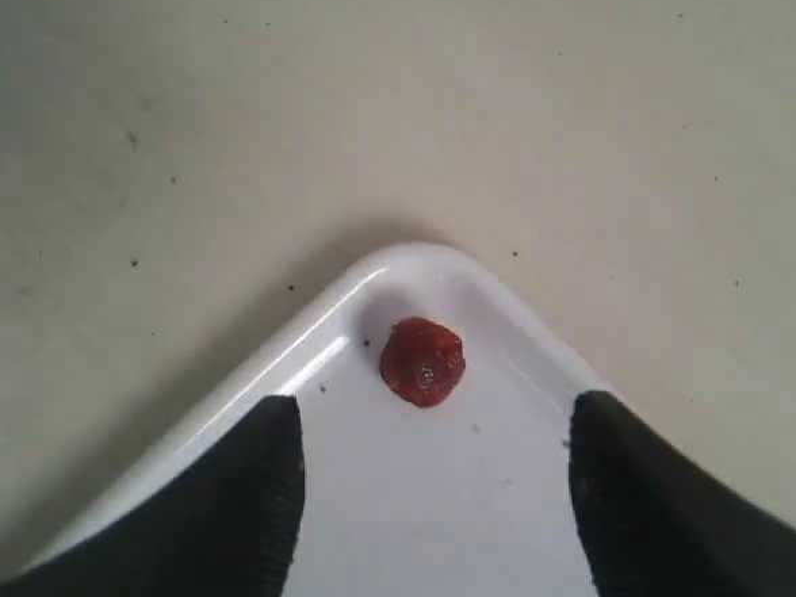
How far in the gripper's pointing direction does the white tray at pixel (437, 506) lie beyond the fingertips? Use inches. Digits only. Answer: 2.3
